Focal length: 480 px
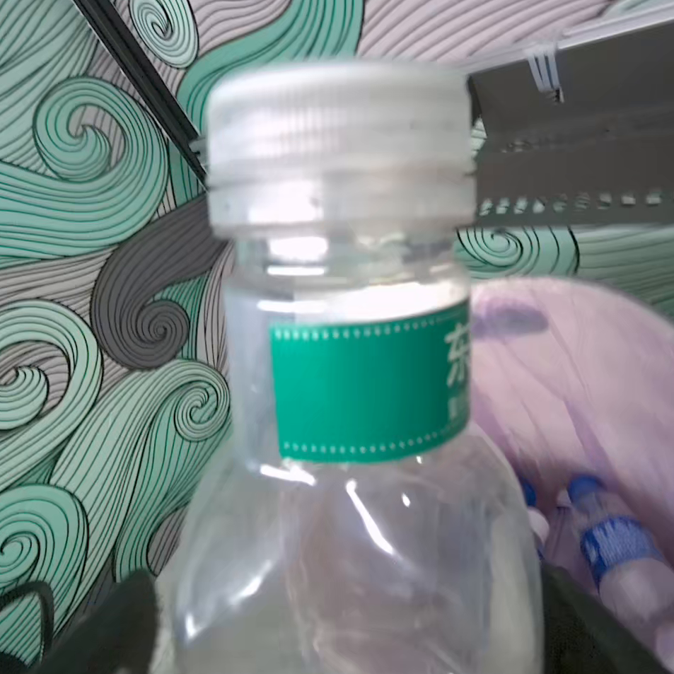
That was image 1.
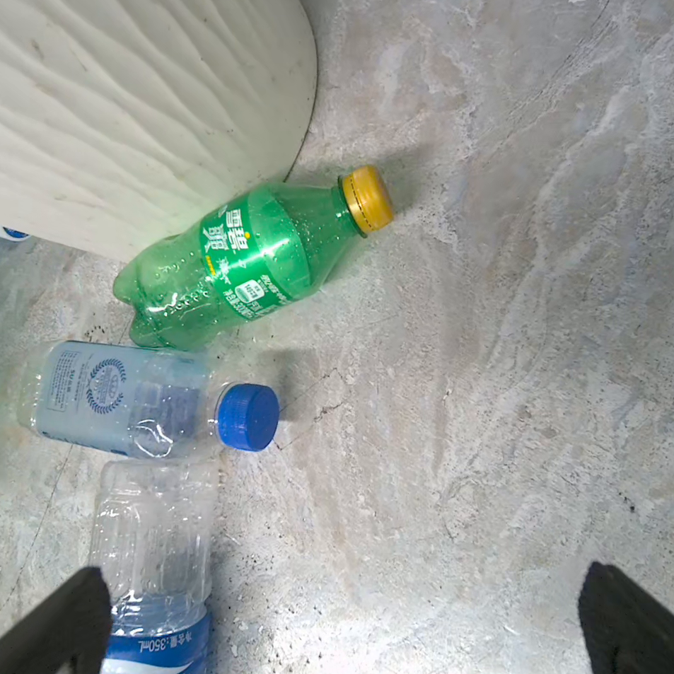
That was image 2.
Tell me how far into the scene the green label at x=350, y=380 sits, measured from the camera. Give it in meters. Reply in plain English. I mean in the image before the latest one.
The green label at x=350, y=380 appears at a camera distance of 0.074 meters.
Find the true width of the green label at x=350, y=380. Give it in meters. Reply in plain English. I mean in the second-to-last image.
To grasp the green label at x=350, y=380, the gripper must open about 0.021 meters.
